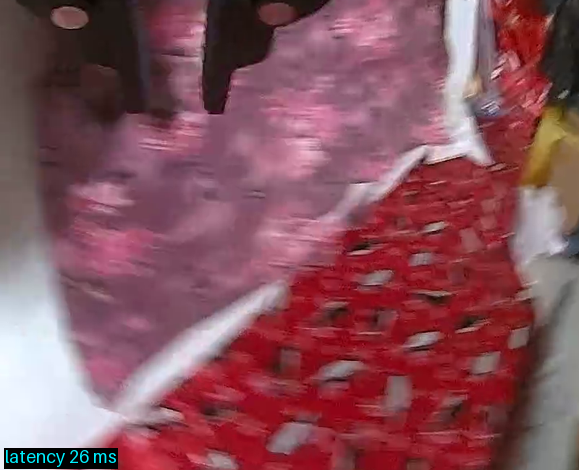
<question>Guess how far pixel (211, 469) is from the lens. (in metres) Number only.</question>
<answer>0.31</answer>
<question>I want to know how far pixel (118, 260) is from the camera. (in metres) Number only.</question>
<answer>0.16</answer>
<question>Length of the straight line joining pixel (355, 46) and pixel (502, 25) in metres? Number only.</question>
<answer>0.87</answer>
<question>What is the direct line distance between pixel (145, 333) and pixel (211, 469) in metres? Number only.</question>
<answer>0.18</answer>
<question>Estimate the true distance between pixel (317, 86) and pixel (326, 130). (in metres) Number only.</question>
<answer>0.03</answer>
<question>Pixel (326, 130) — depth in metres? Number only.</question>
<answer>0.26</answer>
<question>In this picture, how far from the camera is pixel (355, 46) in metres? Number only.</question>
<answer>0.25</answer>
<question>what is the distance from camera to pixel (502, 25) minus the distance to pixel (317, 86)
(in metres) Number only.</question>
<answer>0.64</answer>
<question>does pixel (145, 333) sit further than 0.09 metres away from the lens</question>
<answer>yes</answer>
